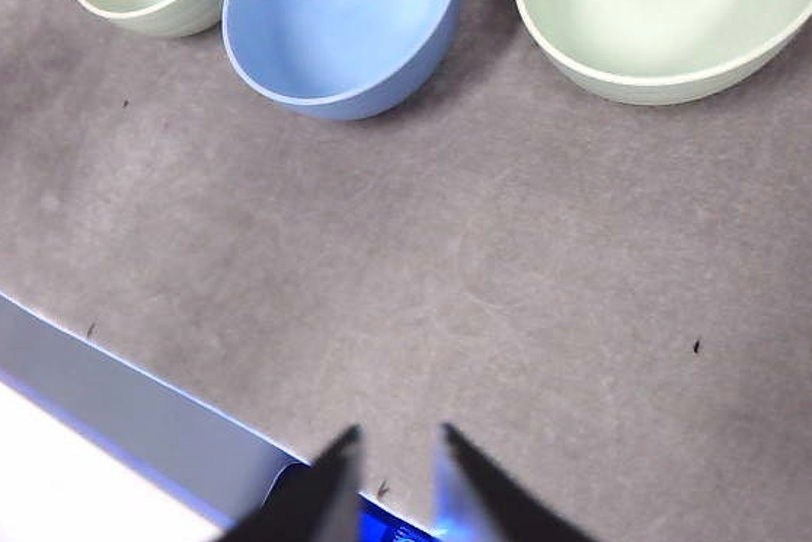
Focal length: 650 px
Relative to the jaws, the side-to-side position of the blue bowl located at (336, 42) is 3.8 centimeters to the left.
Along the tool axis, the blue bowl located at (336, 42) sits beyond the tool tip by 31.8 centimeters.
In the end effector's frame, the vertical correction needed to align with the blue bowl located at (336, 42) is 8.1 centimeters up.
